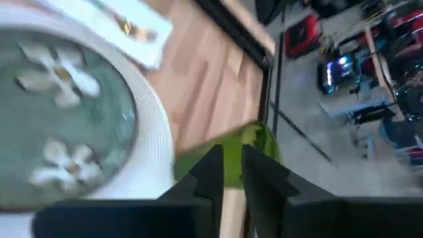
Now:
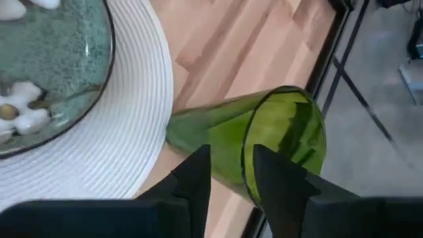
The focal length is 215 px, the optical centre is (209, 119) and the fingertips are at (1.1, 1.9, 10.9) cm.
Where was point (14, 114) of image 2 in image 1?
[77, 169]
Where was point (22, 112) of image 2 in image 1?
[82, 167]
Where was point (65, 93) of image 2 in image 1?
[108, 150]
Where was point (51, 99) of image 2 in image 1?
[100, 156]
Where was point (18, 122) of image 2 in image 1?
[80, 174]
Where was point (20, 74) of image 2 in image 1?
[79, 141]
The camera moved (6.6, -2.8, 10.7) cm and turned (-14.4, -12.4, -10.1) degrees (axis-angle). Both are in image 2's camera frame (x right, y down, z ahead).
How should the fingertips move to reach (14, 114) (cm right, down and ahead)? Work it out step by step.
Same point in image 1: (77, 169)
Lens distortion: small
Without the rotation = (77, 169) rotated by (14.4, 12.4, 10.1) degrees = (134, 95)
Parallax in x = 134 - 14 = 120 px
Pixels from centre = 134 - 209 = -75 px
Depth = (focal length * move right - pixels from centre * move ahead) / parallax = (215 * 6.6 - (-75) * 10.7) / 120 = (1419 - (-802.5)) / 120 = 2221.5 / 120 = 18.5 cm
Right of the camera: about -17.0 cm
Down from the camera: about -0.4 cm
From the fingertips = (right, down, depth) - fingertips = (-17.0, -0.4, 18.5) - (1.1, 1.9, 10.9) = (-18.1, -2.3, 7.6) cm
Between the fingers? no
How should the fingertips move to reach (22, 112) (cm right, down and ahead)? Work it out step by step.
Same point in image 1: (82, 167)
Lens distortion: small
Without the rotation = (82, 167) rotated by (14.4, 12.4, 10.1) degrees = (138, 94)
Parallax in x = 138 - 22 = 116 px
Pixels from centre = 138 - 209 = -71 px
Depth = (focal length * move right - pixels from centre * move ahead) / parallax = (215 * 6.6 - (-71) * 10.7) / 116 = (1419 - (-759.7)) / 116 = 2178.7 / 116 = 18.8 cm
Right of the camera: about -16.6 cm
Down from the camera: about -0.6 cm
From the fingertips = (right, down, depth) - fingertips = (-16.6, -0.6, 18.8) - (1.1, 1.9, 10.9) = (-17.7, -2.5, 7.9) cm
Between the fingers? no
